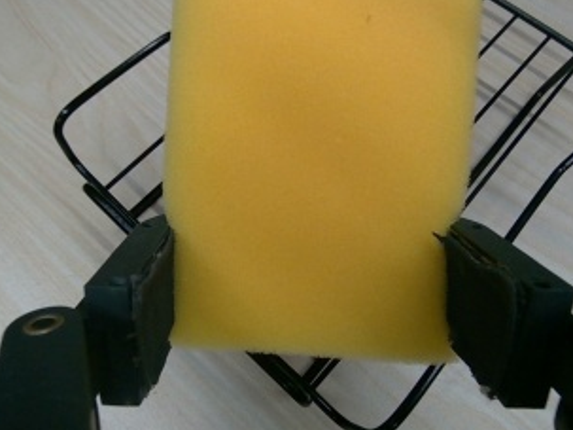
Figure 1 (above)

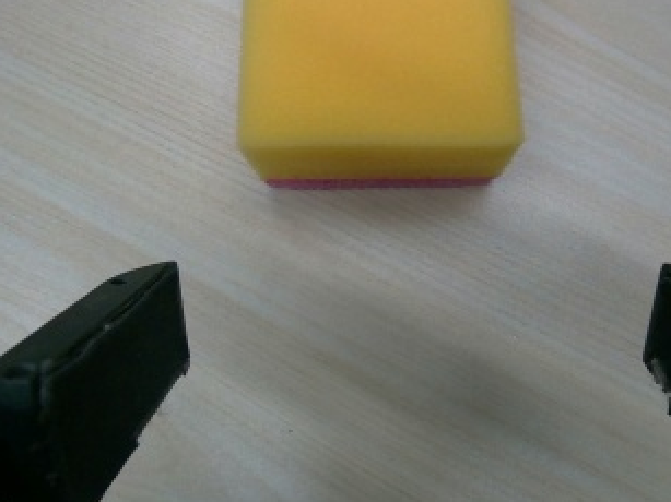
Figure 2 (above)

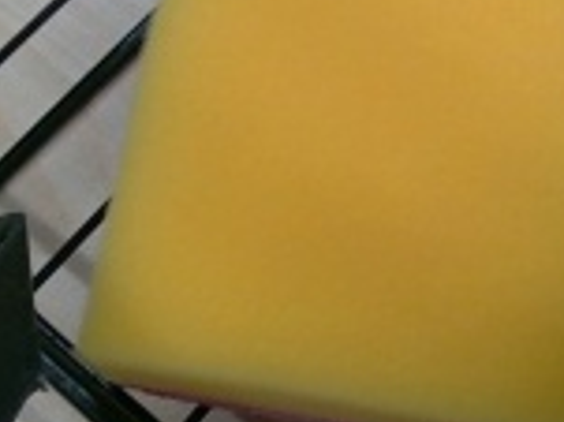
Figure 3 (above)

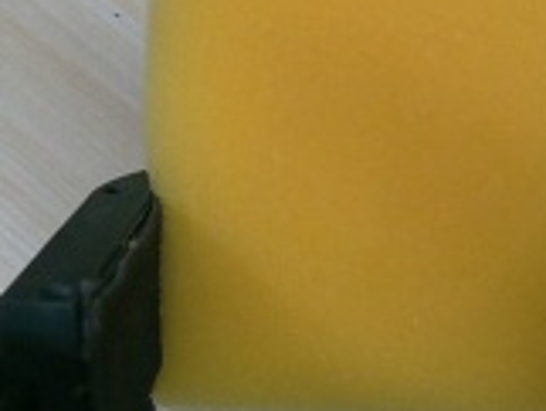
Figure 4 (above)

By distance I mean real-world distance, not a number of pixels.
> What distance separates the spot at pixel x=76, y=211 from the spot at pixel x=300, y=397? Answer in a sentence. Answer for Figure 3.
It's about 8.9 cm.
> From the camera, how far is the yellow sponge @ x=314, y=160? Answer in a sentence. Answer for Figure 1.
I'd say 9.1 cm.
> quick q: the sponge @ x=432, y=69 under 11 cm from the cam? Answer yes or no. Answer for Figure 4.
Yes.
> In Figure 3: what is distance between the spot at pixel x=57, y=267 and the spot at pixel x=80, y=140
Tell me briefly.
Roughly 2.9 cm in a straight line.
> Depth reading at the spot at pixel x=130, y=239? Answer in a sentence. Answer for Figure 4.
I'd say 8.5 cm.
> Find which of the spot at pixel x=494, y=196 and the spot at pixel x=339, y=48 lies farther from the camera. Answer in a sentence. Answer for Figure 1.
My answer is the spot at pixel x=494, y=196.
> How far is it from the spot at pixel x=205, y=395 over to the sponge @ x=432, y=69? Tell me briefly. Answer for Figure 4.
Looks like 5.1 cm.
